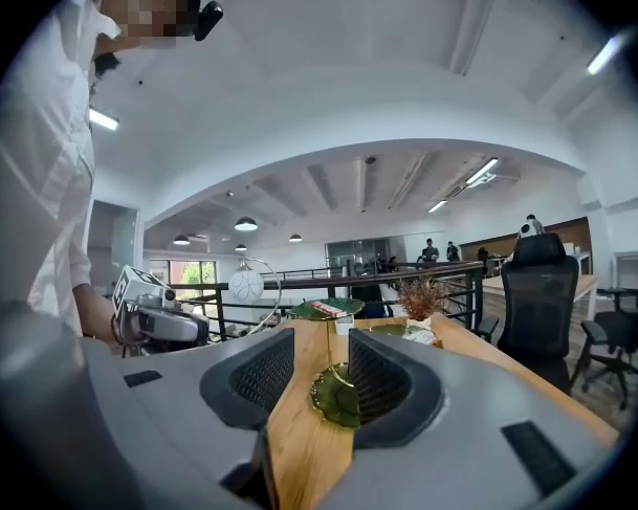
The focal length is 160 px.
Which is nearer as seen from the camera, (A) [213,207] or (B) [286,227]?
(A) [213,207]

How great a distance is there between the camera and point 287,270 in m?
6.326

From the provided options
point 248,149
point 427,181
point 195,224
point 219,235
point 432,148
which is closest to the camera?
point 432,148

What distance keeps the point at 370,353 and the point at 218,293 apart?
1.957 meters

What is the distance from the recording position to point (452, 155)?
8.765 ft

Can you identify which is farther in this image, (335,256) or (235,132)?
(335,256)

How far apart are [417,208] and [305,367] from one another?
21.603 feet

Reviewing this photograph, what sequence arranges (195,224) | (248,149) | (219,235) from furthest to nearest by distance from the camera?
(219,235)
(195,224)
(248,149)

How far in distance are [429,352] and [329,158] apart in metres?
1.720

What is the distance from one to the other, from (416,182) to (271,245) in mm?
5725

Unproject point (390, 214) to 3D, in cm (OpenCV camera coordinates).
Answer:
(270.1, -154.8, 560.7)

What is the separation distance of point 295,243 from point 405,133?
5.448m

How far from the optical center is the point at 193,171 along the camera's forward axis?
1732 millimetres

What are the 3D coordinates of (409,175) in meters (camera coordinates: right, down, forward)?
(2.503, -2.213, 3.778)

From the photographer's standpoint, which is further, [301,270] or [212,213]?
[301,270]

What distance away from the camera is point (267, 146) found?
4.782 feet

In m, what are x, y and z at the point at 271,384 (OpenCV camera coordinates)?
(-0.024, 0.067, 0.067)

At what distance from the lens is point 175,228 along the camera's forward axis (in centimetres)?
406.5

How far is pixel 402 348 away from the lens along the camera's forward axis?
0.072m

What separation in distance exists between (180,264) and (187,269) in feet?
1.007

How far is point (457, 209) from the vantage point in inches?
178.70

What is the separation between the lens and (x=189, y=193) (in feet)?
5.696

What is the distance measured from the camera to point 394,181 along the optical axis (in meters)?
4.200
